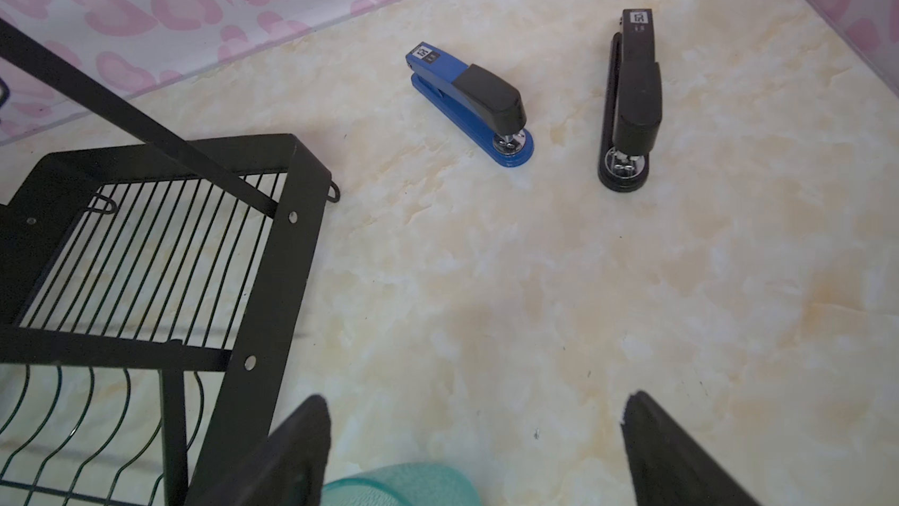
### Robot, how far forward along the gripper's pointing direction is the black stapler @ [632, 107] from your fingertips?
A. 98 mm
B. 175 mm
B

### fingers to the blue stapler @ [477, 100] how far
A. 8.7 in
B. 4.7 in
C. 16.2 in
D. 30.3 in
A

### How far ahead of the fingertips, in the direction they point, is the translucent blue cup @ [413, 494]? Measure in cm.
1.4 cm

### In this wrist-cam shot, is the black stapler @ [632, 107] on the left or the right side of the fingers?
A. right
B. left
A

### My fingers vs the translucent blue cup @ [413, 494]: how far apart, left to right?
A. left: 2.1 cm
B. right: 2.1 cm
A

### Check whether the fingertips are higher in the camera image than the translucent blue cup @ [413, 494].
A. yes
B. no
A

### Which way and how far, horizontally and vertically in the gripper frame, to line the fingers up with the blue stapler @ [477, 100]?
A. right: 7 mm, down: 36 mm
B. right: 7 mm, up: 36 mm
B

